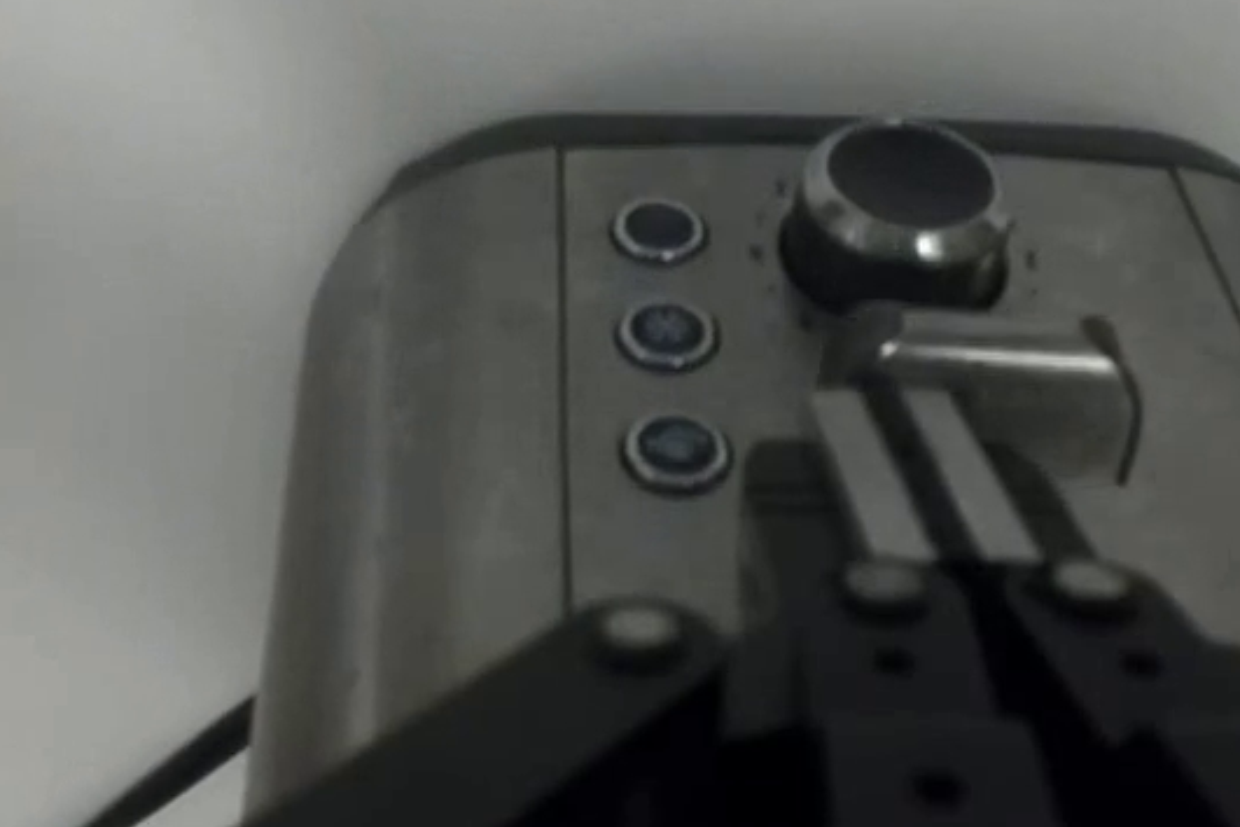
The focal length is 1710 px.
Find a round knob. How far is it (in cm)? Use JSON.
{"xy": [895, 227], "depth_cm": 19.8}
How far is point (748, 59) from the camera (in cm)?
24.5
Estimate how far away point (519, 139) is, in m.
0.235
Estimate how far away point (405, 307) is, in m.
0.214
